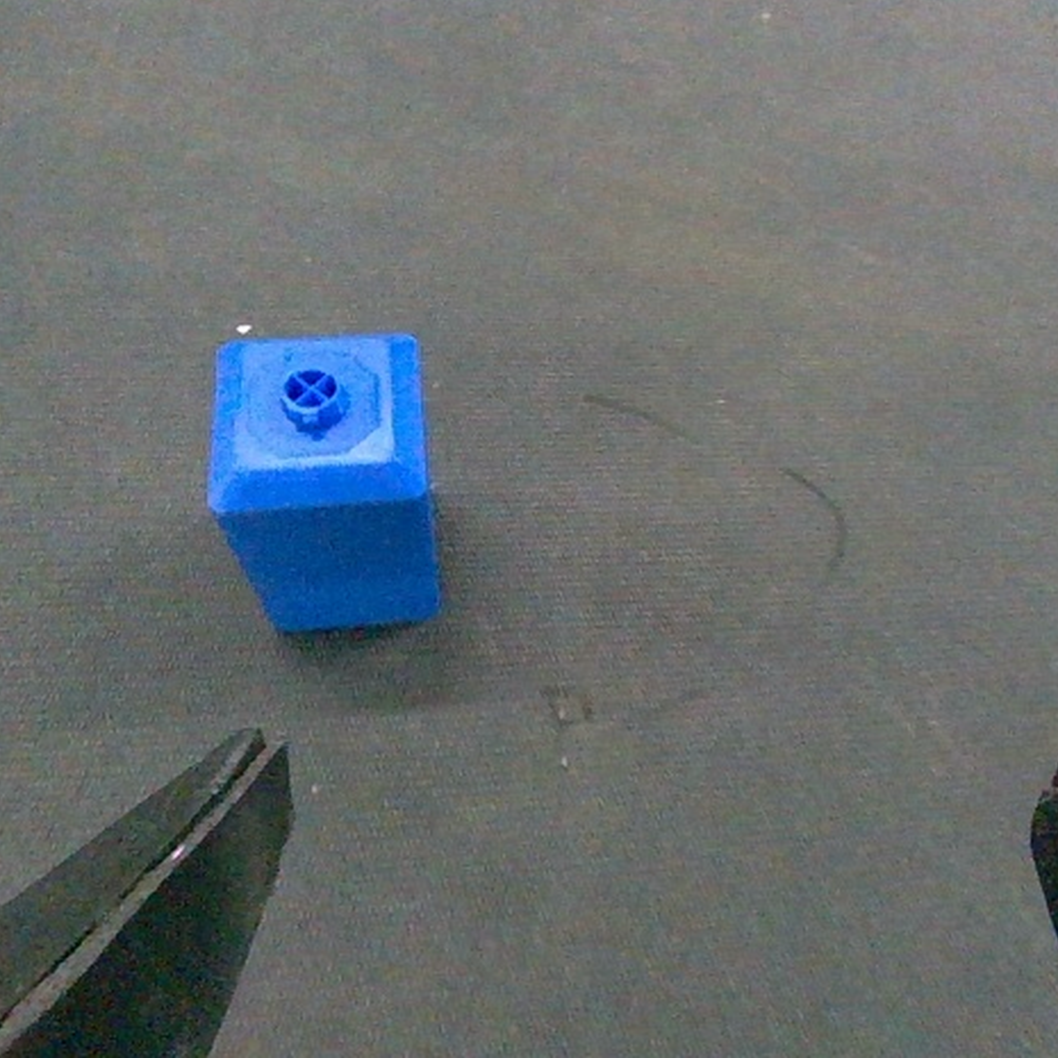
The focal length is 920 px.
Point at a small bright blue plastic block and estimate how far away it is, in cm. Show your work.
Position in the image: (319, 499)
Edge pixels: (207, 491), (427, 472)
Apparent span = sqrt((427 - 207)**2 + (491 - 472)**2) = 221 px
Real span ~ 4.6 cm
Distance = focal length * real span / apparent span = 920 * 4.6 / 221 = 19.1 cm
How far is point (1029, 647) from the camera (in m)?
0.27
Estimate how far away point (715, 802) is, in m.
0.24
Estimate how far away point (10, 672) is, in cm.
23.7
